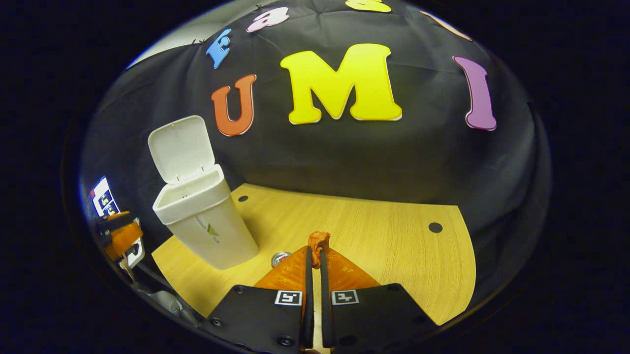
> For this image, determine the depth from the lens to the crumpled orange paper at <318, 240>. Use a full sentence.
The crumpled orange paper at <318, 240> appears at a camera distance of 13.9 centimeters.
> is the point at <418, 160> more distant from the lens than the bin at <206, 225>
Yes
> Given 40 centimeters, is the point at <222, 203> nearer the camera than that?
Yes
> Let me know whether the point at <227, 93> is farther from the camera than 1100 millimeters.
No
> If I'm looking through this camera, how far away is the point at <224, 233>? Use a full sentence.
The distance between the lens and the point at <224, 233> is 32.1 centimeters.
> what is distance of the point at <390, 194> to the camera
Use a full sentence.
Seen from the camera, the point at <390, 194> lies at a depth of 53.2 centimeters.
